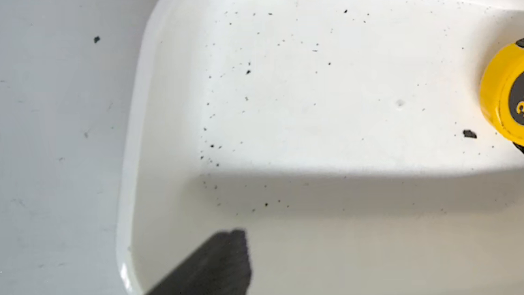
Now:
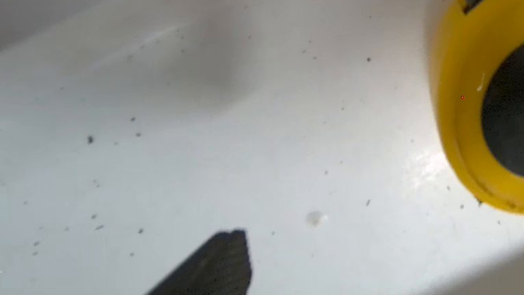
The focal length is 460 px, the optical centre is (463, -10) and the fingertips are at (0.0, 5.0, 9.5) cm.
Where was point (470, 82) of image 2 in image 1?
[512, 72]
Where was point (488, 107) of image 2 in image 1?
[514, 83]
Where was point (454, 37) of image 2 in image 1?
[510, 54]
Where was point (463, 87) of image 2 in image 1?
[509, 73]
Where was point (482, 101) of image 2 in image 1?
[514, 80]
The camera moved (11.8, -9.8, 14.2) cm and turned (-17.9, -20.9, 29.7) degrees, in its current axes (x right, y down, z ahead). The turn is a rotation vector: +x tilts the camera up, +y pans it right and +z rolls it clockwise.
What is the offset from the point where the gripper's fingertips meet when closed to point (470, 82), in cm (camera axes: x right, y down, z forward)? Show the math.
Same point in image 1: (512, 72)
Lens distortion: small
With the camera's turn undone = (512, 72) rotated by (17.9, 20.9, -29.7) degrees = (692, -154)
Parallax in y = -154 - 82 = -236 px
Pixels from centre = -154 - (-10) = -144 px
Depth = (focal length * move down - pixels from centre * move ahead) / parallax = (460 * (-9.8) - (-144) * 14.2) / (-236) = (-4508 - (-2044.8)) / (-236) = -2463.2 / (-236) = 10.4 cm
Right of the camera = (x - centre x) * depth / focal length = (470 - 463) * 10.4 / 460 = 0.2 cm
Down from the camera = (y - centre y) * depth / focal length = (82 - (-10)) * 10.4 / 460 = 2.1 cm
Offset = (right, down, depth) - fingertips = (0.2, 2.1, 10.4) - (0.0, 5.0, 9.5) = (0.2, -2.9, 0.9) cm
Between the fingers? no
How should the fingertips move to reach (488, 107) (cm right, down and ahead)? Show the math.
Same point in image 1: (514, 83)
Lens distortion: small
With the camera's turn undone = (514, 83) rotated by (17.9, 20.9, -29.7) degrees = (700, -144)
Parallax in y = -144 - 107 = -251 px
Pixels from centre = -144 - (-10) = -134 px
Depth = (focal length * move down - pixels from centre * move ahead) / parallax = (460 * (-9.8) - (-134) * 14.2) / (-251) = (-4508 - (-1902.8)) / (-251) = -2605.2 / (-251) = 10.4 cm
Right of the camera = (x - centre x) * depth / focal length = (488 - 463) * 10.4 / 460 = 0.6 cm
Down from the camera = (y - centre y) * depth / focal length = (107 - (-10)) * 10.4 / 460 = 2.6 cm
Offset = (right, down, depth) - fingertips = (0.6, 2.6, 10.4) - (0.0, 5.0, 9.5) = (0.6, -2.4, 0.9) cm
Between the fingers? no
